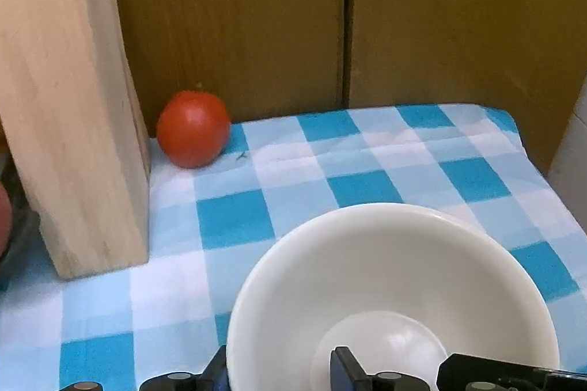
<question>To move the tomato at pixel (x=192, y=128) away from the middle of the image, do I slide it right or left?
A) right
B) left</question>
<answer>B) left</answer>
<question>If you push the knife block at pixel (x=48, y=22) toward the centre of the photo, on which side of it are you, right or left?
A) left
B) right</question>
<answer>A) left</answer>
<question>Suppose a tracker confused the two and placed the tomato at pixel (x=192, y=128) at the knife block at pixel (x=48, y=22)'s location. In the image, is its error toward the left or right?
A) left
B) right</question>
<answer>A) left</answer>
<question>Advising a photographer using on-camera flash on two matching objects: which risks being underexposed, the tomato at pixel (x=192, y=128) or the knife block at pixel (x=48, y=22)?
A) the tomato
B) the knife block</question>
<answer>A) the tomato</answer>
